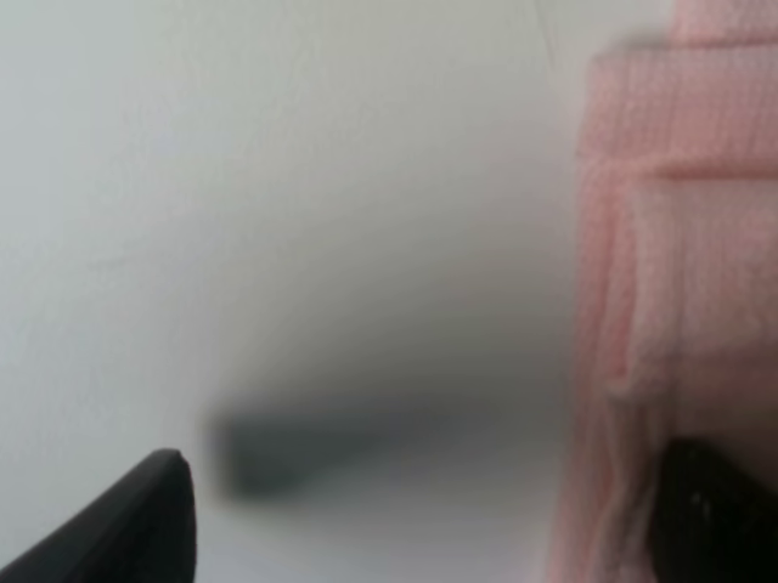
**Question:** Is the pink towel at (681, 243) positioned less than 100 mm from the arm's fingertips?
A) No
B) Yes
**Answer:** B

